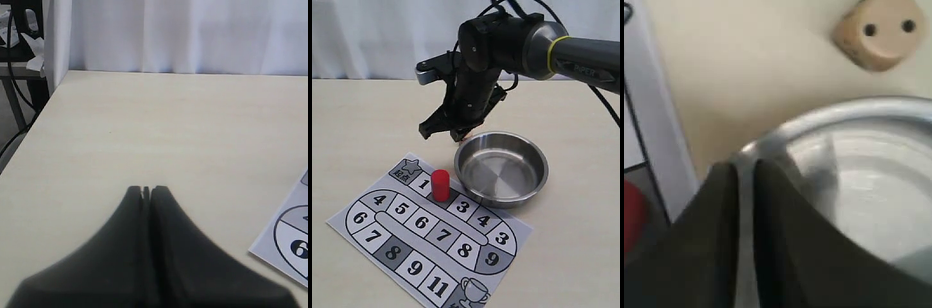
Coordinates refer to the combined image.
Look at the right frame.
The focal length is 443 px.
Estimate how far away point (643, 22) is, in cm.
21.5
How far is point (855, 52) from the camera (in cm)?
20.3
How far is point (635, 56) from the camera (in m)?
0.22
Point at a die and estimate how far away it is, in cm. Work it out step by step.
Location: (880, 28)
Opposite edges: (856, 4), (908, 56)
Apparent size = √((908 - 856)² + (56 - 4)²) = 74 px
Physical size ≈ 3.1 cm
Depth = focal length × physical size / apparent size = 443 × 3.1 / 74 = 18.6 cm
